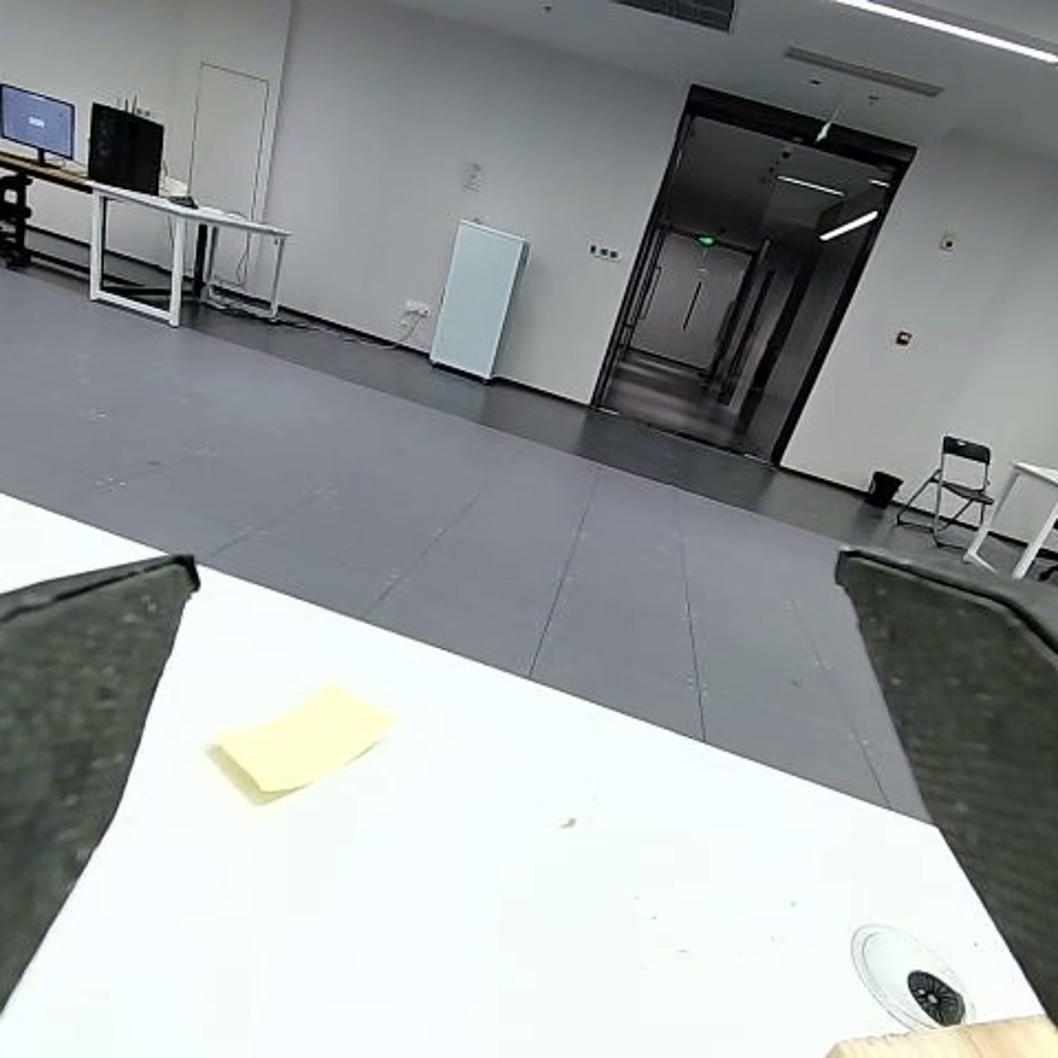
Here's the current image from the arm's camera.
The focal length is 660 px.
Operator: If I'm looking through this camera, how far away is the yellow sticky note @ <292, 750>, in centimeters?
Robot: 37.1
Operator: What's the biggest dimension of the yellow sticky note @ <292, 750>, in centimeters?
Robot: 8.5
